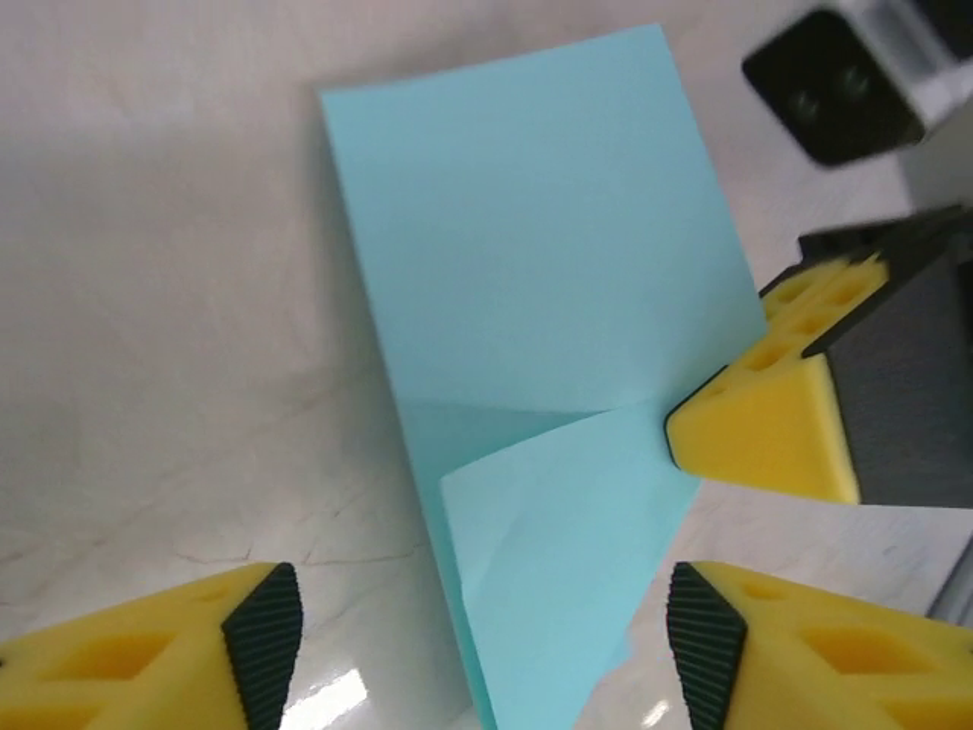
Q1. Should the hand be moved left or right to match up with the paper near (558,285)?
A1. right

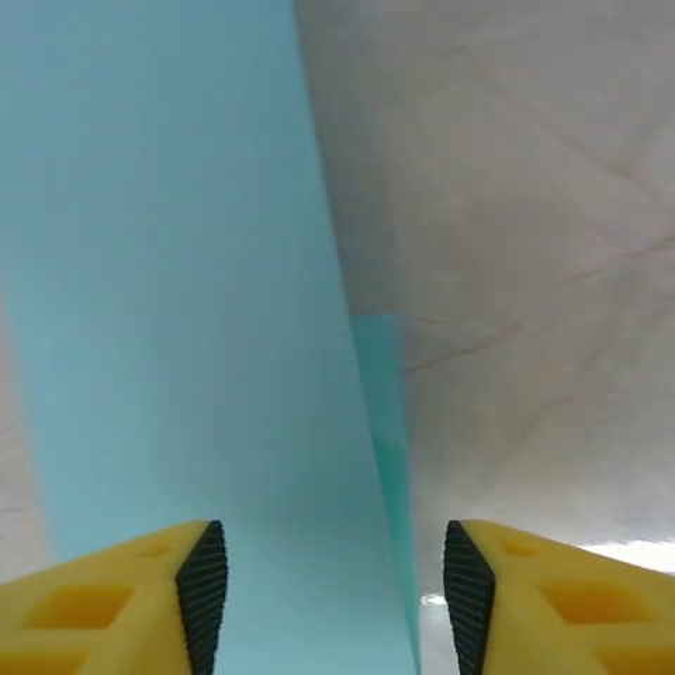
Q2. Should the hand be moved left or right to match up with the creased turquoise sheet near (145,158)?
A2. left

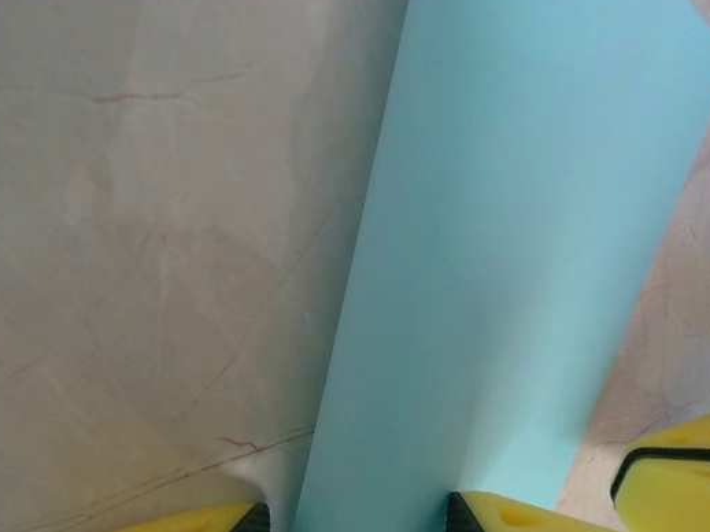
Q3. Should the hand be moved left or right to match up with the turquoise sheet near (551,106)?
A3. right

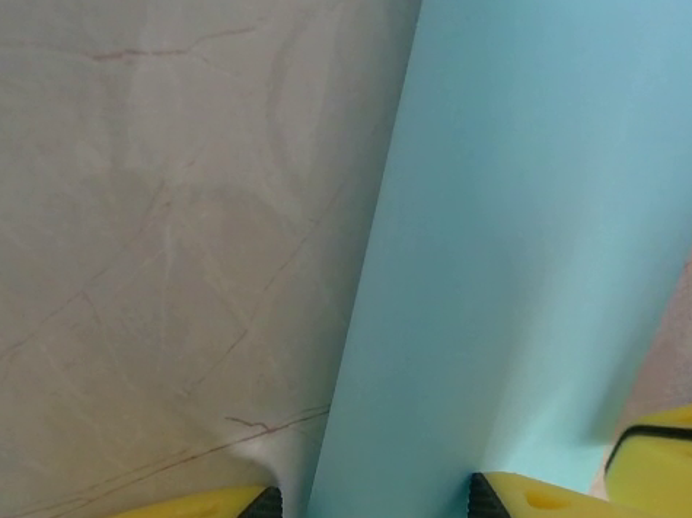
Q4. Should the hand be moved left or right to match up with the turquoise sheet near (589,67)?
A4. right

